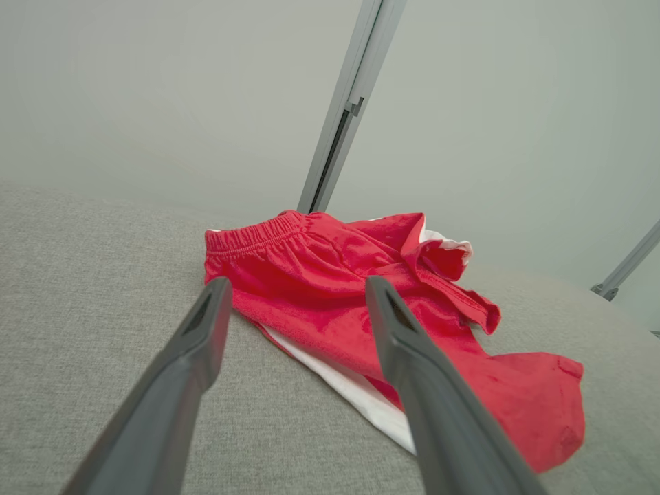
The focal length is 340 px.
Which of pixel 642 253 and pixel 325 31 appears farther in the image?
pixel 642 253

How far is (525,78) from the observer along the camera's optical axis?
2.315 ft

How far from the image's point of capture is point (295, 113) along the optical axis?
632mm

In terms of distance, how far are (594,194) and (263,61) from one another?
882 mm

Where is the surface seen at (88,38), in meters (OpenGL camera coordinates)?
(-0.366, 0.320, -0.488)

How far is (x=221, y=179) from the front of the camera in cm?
65.5

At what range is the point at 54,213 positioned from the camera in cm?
27.7

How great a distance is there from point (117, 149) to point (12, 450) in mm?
576

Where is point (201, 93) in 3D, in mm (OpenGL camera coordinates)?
(-219, 263, -572)

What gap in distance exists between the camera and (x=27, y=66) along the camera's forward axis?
481 mm

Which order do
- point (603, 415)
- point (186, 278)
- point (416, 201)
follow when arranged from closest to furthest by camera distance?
point (186, 278) < point (603, 415) < point (416, 201)

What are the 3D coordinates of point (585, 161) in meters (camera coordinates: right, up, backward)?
(0.616, 0.206, -0.849)

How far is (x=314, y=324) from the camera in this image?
0.803 ft

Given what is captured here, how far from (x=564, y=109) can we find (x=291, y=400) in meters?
0.869

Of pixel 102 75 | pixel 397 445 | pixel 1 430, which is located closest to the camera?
pixel 1 430

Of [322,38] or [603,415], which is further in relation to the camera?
[322,38]

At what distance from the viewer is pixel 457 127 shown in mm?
724

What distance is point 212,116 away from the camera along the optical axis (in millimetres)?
594

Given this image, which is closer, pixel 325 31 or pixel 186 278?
pixel 186 278

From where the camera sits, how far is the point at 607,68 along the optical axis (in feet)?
2.413

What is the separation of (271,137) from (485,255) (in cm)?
64.3

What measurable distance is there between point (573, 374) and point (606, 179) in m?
0.869

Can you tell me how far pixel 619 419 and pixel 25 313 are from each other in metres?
0.463
